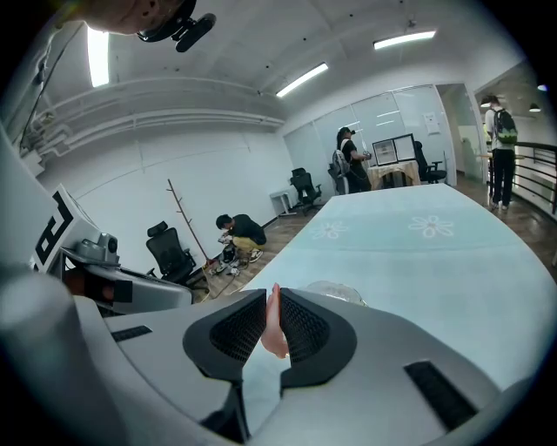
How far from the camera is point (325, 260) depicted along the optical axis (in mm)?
346

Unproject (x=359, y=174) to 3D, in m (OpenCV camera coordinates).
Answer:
(1.291, -0.752, 1.795)

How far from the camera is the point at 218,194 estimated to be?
94.92 inches

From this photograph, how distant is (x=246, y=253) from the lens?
2151 millimetres

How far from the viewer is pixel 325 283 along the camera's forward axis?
0.260 m

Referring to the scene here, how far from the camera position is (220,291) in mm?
1480

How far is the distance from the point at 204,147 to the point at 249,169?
42.80 inches

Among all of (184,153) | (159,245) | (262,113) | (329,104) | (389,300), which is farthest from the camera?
(262,113)

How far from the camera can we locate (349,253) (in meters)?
0.336

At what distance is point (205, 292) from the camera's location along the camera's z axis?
1.530 m

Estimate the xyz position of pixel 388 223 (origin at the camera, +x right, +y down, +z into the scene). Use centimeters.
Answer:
(38.8, 0.3, 37.8)

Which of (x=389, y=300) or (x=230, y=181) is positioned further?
(x=230, y=181)

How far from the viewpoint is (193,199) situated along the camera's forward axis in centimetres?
206.6

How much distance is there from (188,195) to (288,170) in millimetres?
2880

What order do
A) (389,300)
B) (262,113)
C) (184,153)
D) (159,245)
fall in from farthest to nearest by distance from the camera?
1. (262,113)
2. (184,153)
3. (159,245)
4. (389,300)

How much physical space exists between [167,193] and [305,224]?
2.536 metres

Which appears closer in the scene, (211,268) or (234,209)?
(211,268)

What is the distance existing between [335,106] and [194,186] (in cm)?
364.4

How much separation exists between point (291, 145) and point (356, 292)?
13.757 ft

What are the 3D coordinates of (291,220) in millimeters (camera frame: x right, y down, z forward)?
(345, -43, 3083)

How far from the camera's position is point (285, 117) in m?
3.256

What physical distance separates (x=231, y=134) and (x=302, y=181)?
1.945m

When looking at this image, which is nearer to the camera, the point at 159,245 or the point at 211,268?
the point at 159,245
